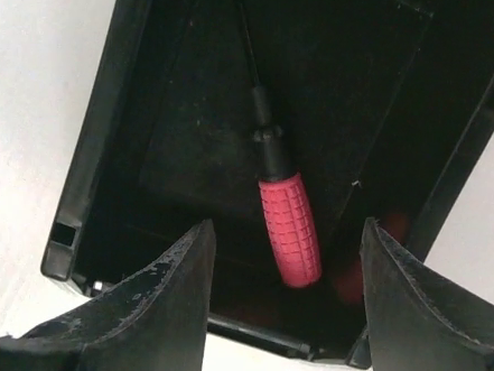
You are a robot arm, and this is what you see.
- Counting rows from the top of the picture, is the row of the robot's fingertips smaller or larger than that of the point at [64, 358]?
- Smaller.
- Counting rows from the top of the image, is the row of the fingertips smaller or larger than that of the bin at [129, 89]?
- Larger.
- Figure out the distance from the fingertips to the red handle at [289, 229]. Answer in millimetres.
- 63 millimetres.
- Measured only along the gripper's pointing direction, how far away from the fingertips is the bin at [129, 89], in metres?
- 0.033 metres.
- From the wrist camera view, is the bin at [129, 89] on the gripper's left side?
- Yes.
